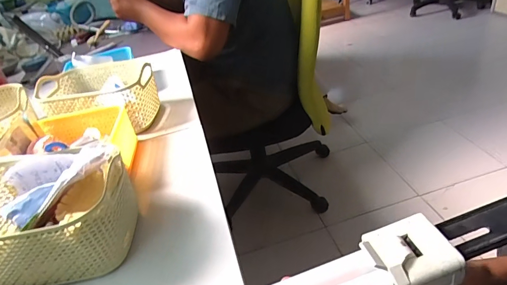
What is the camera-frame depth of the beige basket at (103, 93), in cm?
55.8
